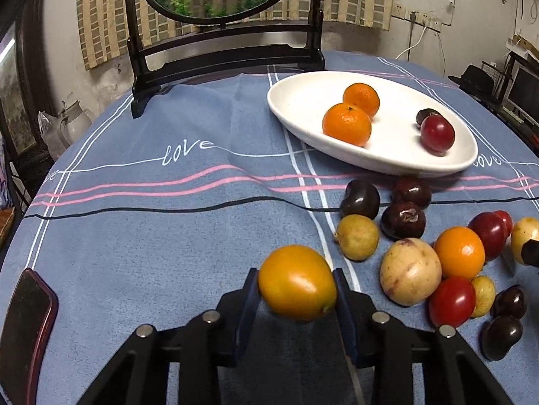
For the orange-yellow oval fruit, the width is 3.5 cm.
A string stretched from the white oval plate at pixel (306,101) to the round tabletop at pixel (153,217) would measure 22.4 cm.
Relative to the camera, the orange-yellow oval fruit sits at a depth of 9.9 cm.
